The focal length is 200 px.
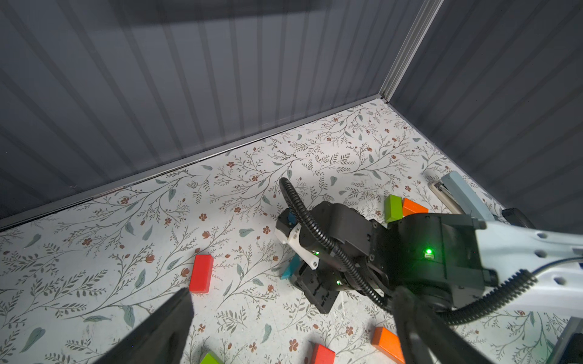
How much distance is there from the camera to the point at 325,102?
70.5 centimetres

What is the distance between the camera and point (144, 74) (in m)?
0.370

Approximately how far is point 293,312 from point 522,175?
69.9 centimetres

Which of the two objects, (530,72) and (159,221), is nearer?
(159,221)

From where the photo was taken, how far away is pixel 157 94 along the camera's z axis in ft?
1.329

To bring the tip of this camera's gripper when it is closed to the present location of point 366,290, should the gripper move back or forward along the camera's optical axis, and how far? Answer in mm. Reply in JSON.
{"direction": "forward", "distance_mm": 127}

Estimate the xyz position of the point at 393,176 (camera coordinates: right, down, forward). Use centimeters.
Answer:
(28.8, -1.5, 57.9)

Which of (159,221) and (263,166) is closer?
(159,221)

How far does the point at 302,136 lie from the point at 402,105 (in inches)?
18.02

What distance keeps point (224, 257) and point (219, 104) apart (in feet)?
1.091

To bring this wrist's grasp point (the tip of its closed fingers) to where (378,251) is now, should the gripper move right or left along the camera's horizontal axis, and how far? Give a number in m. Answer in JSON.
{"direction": "right", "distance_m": 0.092}

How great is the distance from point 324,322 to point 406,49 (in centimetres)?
81.2

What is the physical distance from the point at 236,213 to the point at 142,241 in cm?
18.7

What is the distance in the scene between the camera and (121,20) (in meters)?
0.305

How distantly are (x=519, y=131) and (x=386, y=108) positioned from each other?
35.3 centimetres

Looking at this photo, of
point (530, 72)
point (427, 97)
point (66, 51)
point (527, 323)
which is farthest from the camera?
point (427, 97)

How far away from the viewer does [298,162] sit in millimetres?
566

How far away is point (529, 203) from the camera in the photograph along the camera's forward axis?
567 millimetres

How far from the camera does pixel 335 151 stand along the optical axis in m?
0.605

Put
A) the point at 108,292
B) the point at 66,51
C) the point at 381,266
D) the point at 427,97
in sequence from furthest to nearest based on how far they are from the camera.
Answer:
1. the point at 427,97
2. the point at 108,292
3. the point at 66,51
4. the point at 381,266

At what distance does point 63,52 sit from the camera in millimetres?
297

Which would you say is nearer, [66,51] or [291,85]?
[66,51]

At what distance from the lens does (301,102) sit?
643 mm

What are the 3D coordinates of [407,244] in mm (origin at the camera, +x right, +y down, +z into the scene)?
(118, 60, 207)

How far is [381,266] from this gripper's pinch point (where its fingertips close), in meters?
0.151

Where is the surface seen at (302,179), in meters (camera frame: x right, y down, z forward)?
(0.029, -0.006, 0.537)

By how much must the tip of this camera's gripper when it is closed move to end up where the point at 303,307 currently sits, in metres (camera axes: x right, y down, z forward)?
(0.023, 0.170, 0.287)
